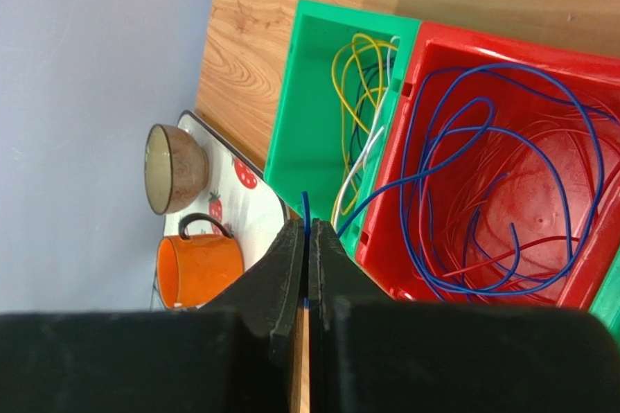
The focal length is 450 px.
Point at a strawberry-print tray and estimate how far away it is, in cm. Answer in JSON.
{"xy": [239, 198], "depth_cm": 56.9}
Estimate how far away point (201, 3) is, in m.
0.69
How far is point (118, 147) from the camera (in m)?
0.73
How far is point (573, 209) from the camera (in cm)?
23.9
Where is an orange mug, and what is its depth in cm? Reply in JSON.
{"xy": [199, 259], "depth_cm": 52.7}
